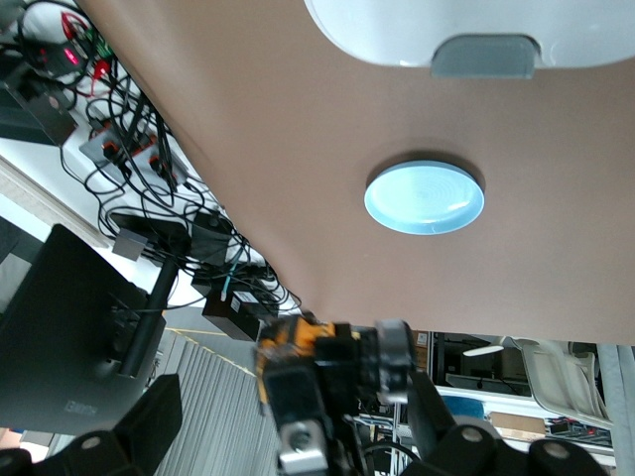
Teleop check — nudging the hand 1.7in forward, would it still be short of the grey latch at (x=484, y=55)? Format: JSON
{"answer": true}
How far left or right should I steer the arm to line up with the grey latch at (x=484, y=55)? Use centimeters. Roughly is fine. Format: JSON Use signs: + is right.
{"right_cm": 12}
